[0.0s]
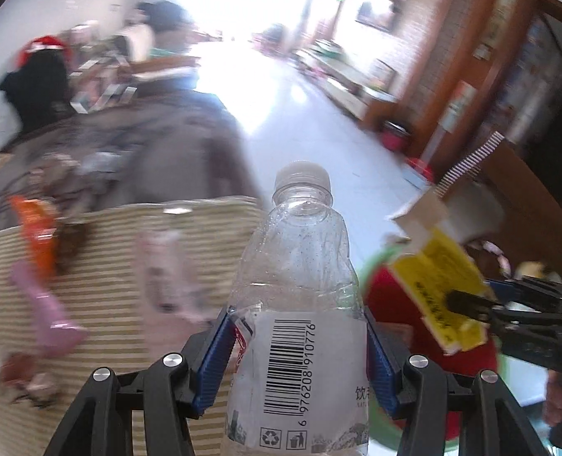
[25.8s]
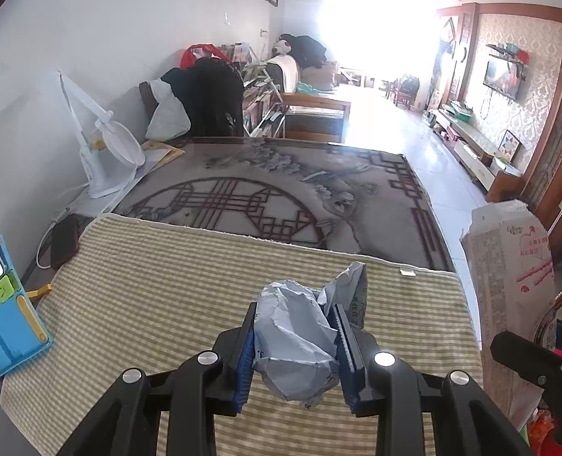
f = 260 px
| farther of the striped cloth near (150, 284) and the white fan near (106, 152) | The white fan. |
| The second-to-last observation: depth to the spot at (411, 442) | 0.038 metres. |
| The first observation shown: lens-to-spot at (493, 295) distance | 0.151 metres. |
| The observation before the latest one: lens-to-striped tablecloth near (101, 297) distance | 0.234 metres. |
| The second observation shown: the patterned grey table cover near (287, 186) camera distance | 0.546 metres. |
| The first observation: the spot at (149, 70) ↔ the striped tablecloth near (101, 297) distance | 2.007 metres. |
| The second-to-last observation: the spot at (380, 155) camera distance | 2.053 metres. |
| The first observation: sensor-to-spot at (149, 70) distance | 1.508 metres. |
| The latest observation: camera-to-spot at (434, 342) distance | 0.277 metres. |
